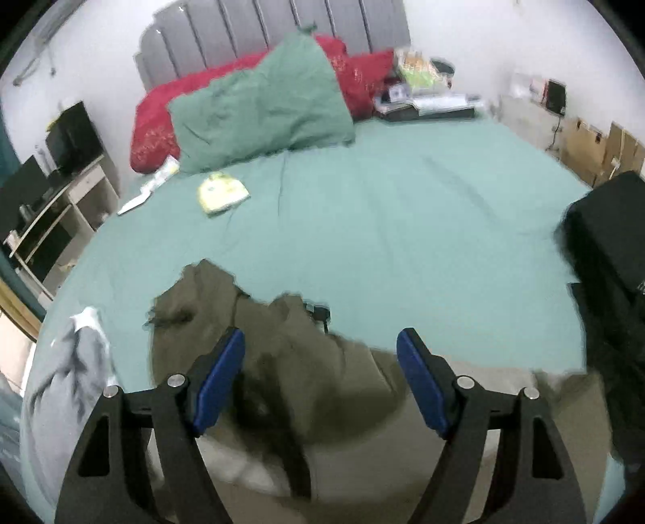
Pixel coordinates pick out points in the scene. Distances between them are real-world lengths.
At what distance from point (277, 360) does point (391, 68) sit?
908mm

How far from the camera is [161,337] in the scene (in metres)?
0.178

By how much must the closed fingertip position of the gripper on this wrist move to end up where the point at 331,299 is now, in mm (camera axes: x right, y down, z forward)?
(11, 1, 167)

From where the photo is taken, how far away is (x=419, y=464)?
15.1 cm

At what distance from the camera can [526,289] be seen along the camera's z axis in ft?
0.769

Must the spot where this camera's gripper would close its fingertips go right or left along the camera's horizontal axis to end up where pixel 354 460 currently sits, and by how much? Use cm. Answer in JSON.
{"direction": "right", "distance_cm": 2.7}

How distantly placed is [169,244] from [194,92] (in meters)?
0.594

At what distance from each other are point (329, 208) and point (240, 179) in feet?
0.992

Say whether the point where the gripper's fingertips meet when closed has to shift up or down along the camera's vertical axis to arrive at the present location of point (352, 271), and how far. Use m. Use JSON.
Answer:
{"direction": "up", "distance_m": 0.032}

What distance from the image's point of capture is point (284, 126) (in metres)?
0.546

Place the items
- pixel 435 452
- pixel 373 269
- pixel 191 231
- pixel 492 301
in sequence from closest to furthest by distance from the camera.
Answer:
pixel 435 452 → pixel 492 301 → pixel 373 269 → pixel 191 231

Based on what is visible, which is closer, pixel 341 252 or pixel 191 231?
pixel 341 252

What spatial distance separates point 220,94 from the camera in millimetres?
581

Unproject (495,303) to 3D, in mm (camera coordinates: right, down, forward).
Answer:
(204, 42, 237)

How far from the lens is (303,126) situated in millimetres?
547

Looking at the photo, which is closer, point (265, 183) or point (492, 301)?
point (492, 301)

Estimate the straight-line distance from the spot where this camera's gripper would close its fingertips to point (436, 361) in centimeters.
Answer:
6.3

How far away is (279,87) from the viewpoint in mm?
499

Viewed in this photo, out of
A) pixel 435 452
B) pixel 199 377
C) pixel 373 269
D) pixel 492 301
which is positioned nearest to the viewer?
pixel 199 377

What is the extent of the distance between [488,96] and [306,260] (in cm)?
170.9

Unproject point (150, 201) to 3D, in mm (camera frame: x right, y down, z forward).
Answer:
(-595, -232, 699)

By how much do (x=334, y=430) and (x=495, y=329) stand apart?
7.82 inches

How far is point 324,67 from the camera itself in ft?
1.572

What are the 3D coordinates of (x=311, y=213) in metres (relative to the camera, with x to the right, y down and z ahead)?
(-0.017, -0.093, 0.418)

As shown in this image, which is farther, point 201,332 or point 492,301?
point 492,301

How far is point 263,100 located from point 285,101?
0.062 metres

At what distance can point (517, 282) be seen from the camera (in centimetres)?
24.4
